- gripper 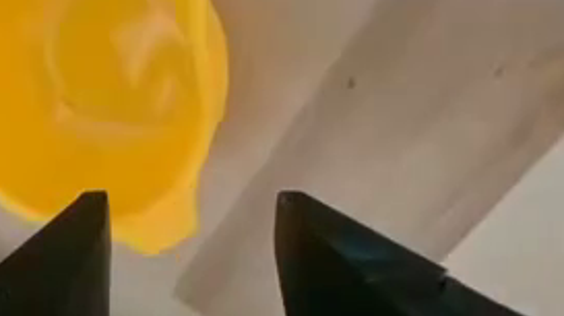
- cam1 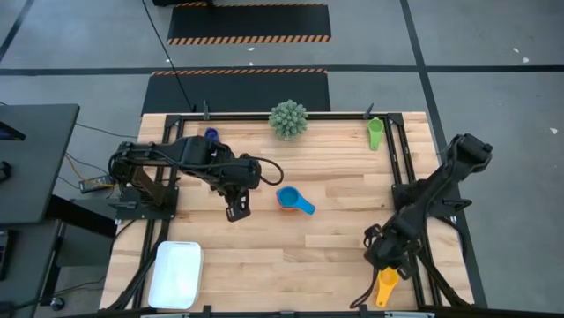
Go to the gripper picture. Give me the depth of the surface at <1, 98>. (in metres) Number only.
0.138
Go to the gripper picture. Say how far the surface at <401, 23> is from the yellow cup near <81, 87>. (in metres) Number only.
0.071
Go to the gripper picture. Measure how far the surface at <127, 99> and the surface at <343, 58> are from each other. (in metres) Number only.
0.048
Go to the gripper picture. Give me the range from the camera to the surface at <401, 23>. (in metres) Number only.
0.145
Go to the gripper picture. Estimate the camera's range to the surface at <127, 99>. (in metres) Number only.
0.147
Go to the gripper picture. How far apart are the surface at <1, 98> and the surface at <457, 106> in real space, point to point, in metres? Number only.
0.097
